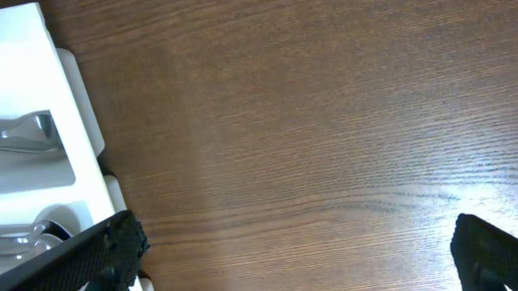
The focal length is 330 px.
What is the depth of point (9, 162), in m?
0.263
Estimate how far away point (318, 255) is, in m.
0.275
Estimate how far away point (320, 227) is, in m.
0.267
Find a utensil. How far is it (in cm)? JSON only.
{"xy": [29, 134], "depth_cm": 25.8}
